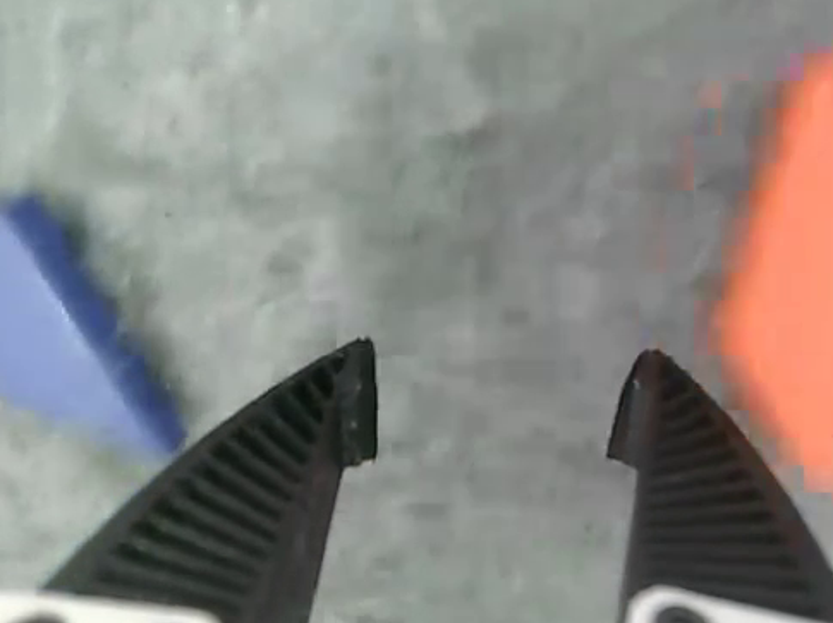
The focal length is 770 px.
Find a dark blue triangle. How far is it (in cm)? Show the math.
Position in the image: (6, 325)
Edges: (9, 401), (65, 230)
Size in the image = sqrt((65 - 9)**2 + (401 - 230)**2) = 180 px
Real size ~ 2.9 cm
Distance from the camera = focal length * real size / size in the image = 770 * 2.9 / 180 = 12.4 cm
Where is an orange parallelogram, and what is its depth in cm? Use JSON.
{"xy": [832, 265], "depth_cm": 11.9}
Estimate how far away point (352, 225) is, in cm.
12.5
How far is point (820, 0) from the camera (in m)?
0.11
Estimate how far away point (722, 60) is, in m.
0.12
